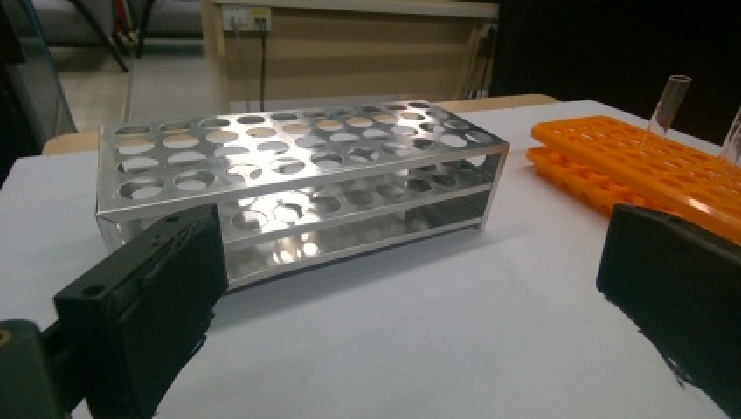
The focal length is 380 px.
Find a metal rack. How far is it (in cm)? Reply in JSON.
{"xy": [287, 178], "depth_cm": 19.7}
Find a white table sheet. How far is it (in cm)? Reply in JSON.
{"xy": [458, 325], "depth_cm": 21.9}
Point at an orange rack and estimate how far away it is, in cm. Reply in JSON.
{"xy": [605, 161], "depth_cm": 32.6}
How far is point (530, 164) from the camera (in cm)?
41.7
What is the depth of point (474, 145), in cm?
25.7
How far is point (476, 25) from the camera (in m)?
1.787
